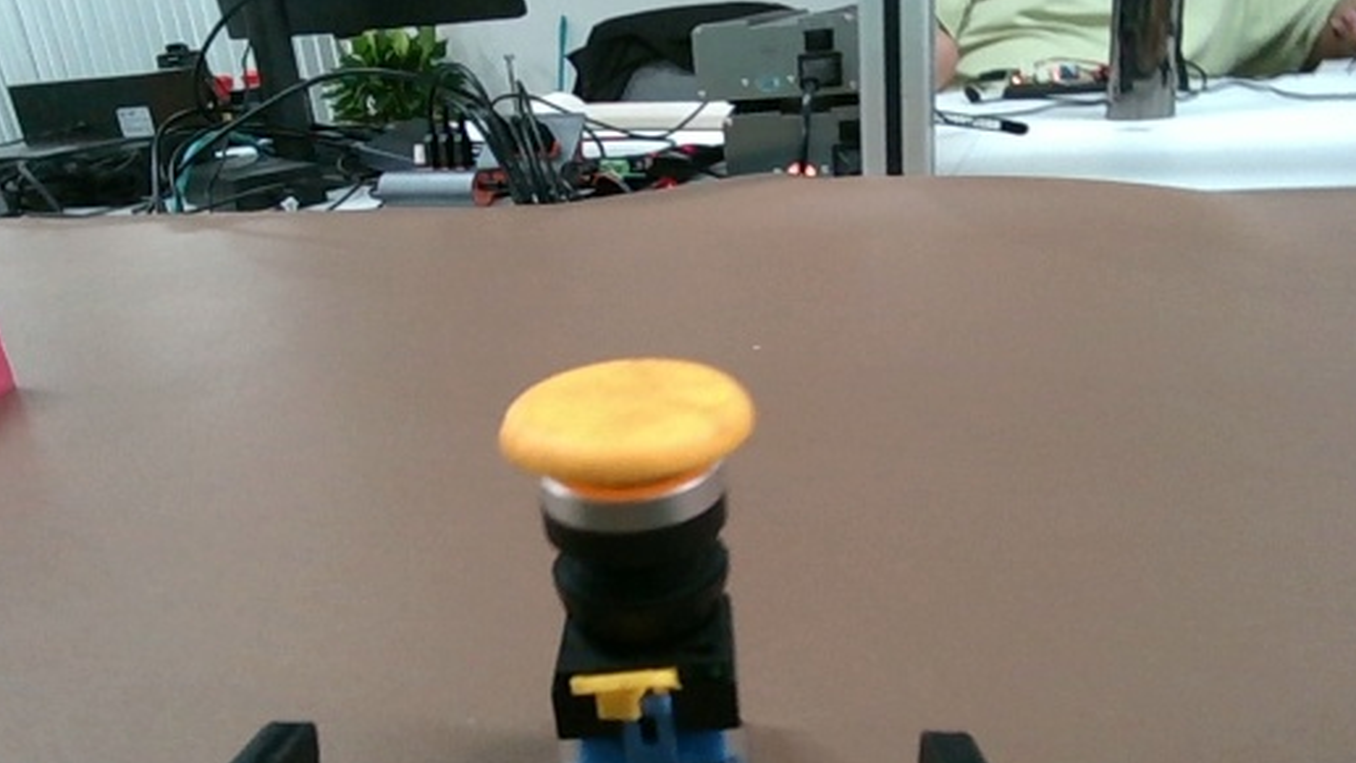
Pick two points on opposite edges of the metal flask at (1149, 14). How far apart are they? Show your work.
True size ≈ 5.7 cm
Endpoints: (1113, 13), (1181, 16)
Size in the image = √((1181 − 1113)² + (16 − 13)²) = 68 px
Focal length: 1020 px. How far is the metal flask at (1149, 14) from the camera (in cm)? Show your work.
Depth = focal length × true size / size in the image = 1020 × 5.7 / 68 = 85.5 cm
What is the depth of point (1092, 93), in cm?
110.5
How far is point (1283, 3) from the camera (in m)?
1.38
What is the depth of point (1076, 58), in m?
1.38
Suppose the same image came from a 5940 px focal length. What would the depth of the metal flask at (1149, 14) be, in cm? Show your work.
Depth = focal length × true size / size in the image = 5940 × 5.7 / 68 = 497.9 cm
